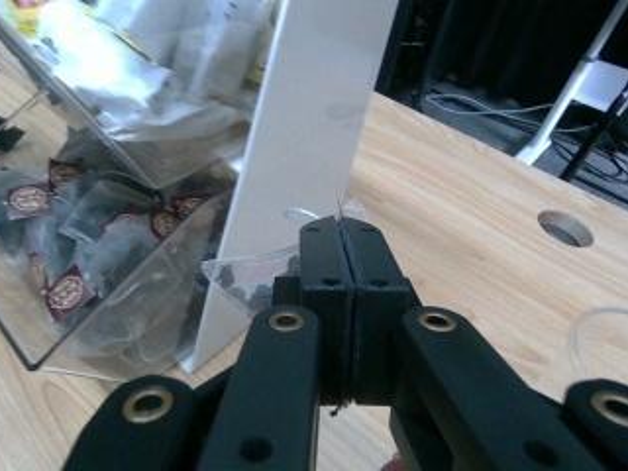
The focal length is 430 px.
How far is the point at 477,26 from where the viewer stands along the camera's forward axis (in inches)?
76.64

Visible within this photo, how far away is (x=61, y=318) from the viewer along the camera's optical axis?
0.178 m

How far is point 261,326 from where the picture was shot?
0.233 ft

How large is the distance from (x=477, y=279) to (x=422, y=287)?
49 millimetres

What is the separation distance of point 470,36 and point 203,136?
7.129 feet

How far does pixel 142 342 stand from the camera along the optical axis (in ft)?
0.668

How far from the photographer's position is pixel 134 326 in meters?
0.190

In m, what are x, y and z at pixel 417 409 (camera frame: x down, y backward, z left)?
(0.029, -0.073, -0.017)

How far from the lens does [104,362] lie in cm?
18.7

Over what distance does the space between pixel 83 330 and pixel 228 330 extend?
9.8 centimetres

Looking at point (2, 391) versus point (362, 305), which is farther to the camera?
point (2, 391)

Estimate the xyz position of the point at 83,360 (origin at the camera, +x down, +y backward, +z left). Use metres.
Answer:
(0.052, -0.172, 0.096)

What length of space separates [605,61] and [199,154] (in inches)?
71.43

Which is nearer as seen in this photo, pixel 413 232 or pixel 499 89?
pixel 413 232

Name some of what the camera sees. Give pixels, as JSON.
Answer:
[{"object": "small clear sachet", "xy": [258, 273]}]

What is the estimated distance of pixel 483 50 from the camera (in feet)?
6.505

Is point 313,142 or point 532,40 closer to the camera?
point 313,142

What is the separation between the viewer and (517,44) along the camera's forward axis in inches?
74.28
